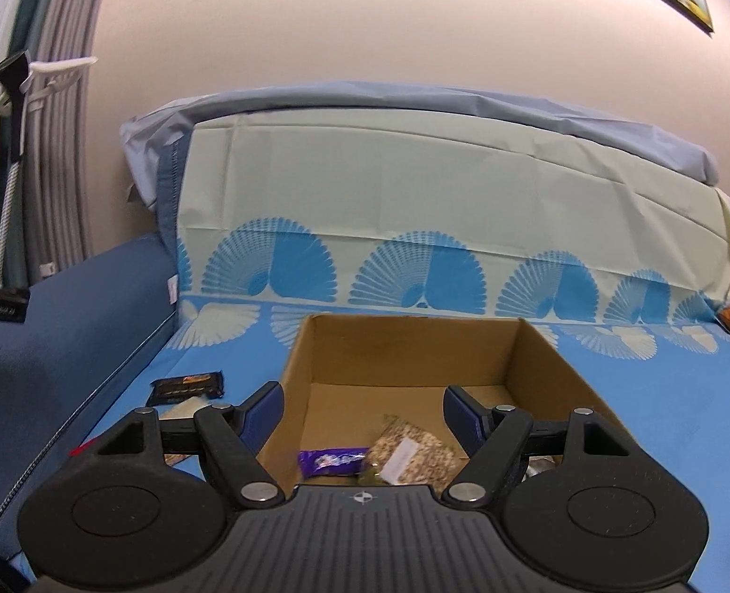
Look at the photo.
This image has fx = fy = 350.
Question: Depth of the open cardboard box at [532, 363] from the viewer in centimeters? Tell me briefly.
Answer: Maybe 39.1 cm.

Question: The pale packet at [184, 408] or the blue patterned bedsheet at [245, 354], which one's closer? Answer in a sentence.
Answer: The pale packet is closer to the camera.

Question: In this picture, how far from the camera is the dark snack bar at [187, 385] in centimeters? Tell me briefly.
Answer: Close to 44.0 cm.

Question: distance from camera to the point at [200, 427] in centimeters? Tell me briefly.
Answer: 7.9 cm or so.

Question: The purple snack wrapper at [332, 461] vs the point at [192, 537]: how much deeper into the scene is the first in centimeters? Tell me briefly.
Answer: Roughly 25.5 cm farther from the camera.

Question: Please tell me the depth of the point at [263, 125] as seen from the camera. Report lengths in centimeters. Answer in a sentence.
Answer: Its depth is about 63.6 cm.

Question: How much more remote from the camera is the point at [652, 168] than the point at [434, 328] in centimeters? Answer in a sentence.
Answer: The point at [652, 168] is farther by 23.2 cm.

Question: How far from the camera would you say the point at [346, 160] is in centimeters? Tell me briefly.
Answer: Somewhere near 64.9 cm.

